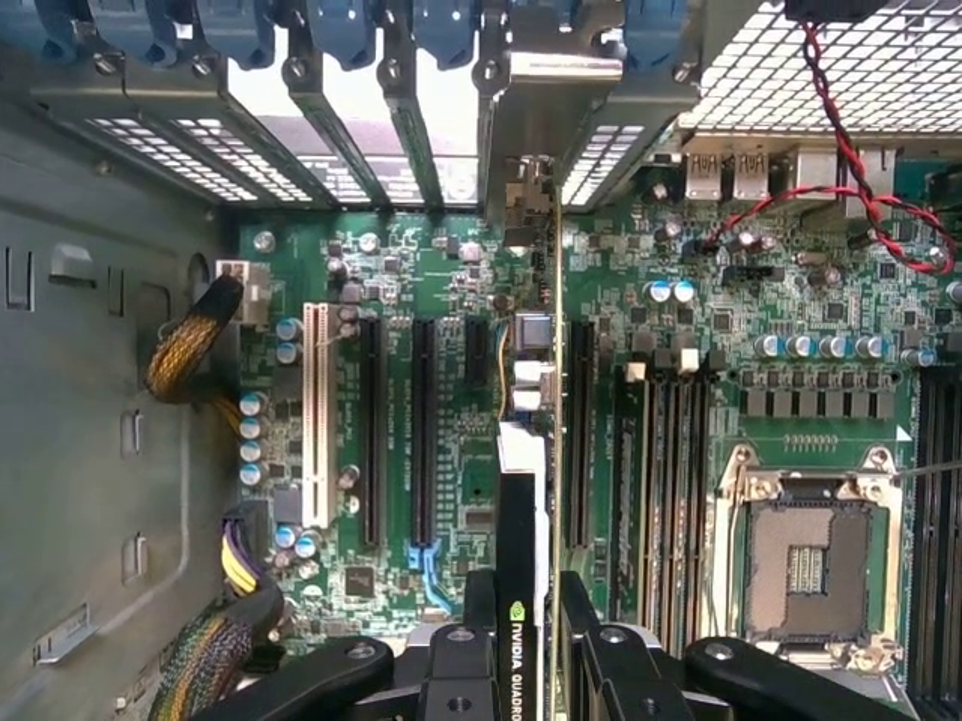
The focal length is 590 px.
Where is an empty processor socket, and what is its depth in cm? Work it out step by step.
Pixel: (809, 562)
Edge pixels: (712, 551), (897, 554)
Apparent size = sqrt((897 - 712)^2 + (554 - 551)^2) = 185 px
Physical size: about 7.7 cm
Distance = focal length * physical size / apparent size = 590 * 7.7 / 185 = 24.6 cm
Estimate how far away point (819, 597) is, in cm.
24.0
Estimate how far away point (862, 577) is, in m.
0.240
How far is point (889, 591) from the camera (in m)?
0.241
